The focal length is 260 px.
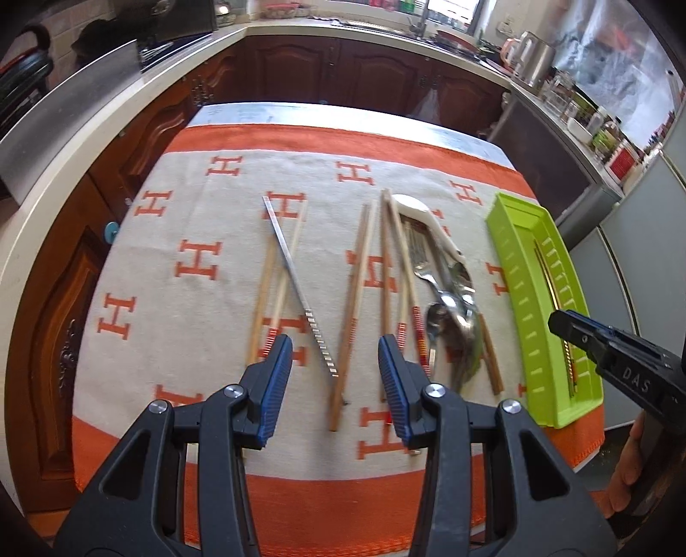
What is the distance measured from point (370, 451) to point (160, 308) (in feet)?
0.73

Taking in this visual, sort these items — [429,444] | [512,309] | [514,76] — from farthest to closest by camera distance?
1. [514,76]
2. [512,309]
3. [429,444]

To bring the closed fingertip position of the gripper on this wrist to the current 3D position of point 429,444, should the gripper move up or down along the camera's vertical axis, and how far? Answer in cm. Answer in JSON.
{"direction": "down", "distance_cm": 1.9}

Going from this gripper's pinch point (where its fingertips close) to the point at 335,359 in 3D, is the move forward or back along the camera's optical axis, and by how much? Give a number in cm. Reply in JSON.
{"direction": "forward", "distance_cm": 8.1}

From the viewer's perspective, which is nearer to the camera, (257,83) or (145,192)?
(145,192)

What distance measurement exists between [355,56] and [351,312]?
96.9 centimetres

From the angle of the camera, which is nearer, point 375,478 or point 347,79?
point 375,478

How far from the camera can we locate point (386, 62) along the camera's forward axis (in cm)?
75.5

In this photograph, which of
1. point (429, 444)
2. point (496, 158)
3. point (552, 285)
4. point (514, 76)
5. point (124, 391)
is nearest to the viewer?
point (429, 444)

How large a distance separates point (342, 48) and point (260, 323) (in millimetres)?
985

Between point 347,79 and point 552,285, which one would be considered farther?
point 347,79

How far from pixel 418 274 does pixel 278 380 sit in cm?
20.8

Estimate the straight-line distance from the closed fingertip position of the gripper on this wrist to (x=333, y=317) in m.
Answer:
0.10

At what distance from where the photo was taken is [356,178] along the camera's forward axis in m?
0.33

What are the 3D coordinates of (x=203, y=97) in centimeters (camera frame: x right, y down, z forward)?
(-35.0, -45.4, 52.0)

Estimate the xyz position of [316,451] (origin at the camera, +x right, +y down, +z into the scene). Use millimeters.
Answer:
(-15, 142, 169)

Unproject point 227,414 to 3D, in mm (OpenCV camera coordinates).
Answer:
(-33, 44, 67)

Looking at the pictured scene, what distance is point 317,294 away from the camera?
0.24 m

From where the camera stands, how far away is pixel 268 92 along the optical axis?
0.85m

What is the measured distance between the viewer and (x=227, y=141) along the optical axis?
13.49 inches

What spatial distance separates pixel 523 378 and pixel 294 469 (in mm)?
248

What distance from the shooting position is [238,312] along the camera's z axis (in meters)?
0.22

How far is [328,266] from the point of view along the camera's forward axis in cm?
25.6

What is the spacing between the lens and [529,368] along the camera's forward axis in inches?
8.43

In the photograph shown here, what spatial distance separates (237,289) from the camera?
23.0 cm

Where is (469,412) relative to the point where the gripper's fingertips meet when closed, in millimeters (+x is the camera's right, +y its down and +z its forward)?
(43, 11, -63)

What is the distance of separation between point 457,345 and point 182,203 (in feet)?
1.12
